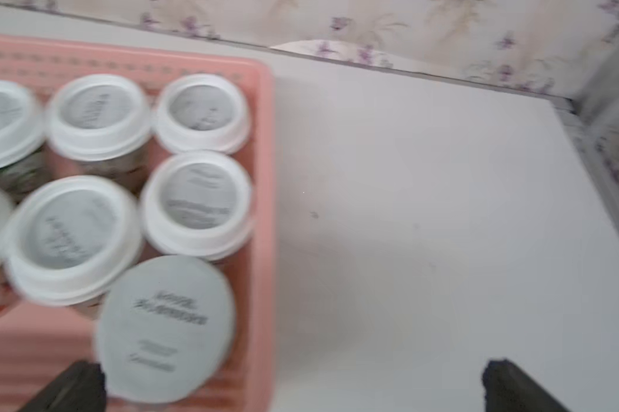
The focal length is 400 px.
Input: Looking at the image, how far left or right of the fingertips is the pale-lidded cup seen at [164, 324]?
Output: 63 mm to the left
Input: Project the fingertip-to-pale-lidded cup seen at [164, 324] vector onto the approach axis: how long is it?
Output: 90 mm
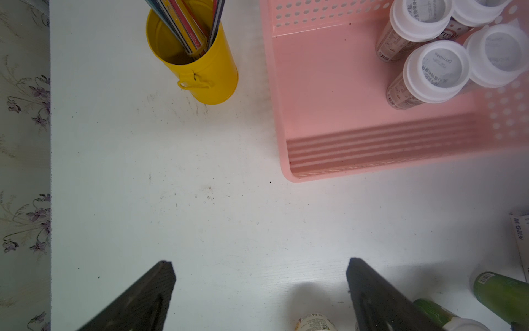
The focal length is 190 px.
Input: Looking at the image, how far left or right of the fingertips is the yellow pencil cup seen at [200, 66]?
Output: 73 mm to the left
Input: Project the fingertip-to-yellow pencil cup seen at [200, 66] vector onto the approach axis: how long is it?
Output: 183 mm
